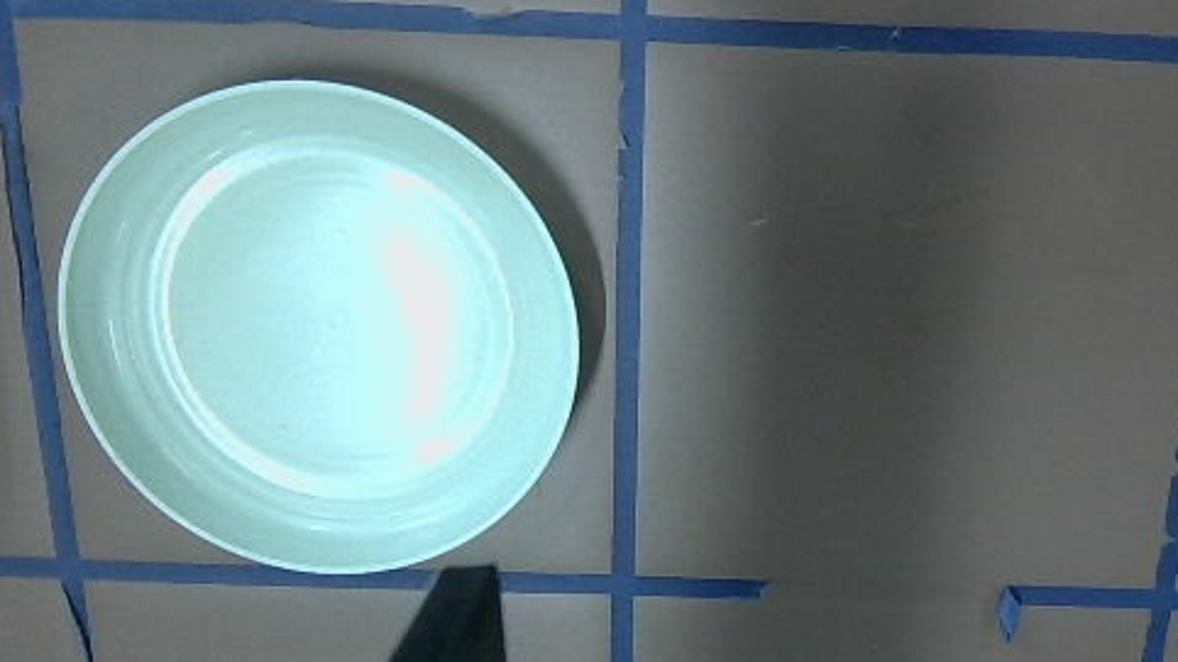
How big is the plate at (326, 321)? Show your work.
Actual size ~ 19.8 cm
Opposite edges: (59, 327), (578, 327)
Apparent size = 578 - 59 = 519 px
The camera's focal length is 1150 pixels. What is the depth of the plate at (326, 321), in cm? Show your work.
Depth = focal length * actual size / apparent size = 1150 * 19.8 / 519 = 43.9 cm
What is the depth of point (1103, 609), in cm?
50.7
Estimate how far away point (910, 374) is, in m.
0.473
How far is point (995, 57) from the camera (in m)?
0.437
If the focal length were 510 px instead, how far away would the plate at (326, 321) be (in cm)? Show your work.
Depth = focal length * actual size / apparent size = 510 * 19.8 / 519 = 19.5 cm
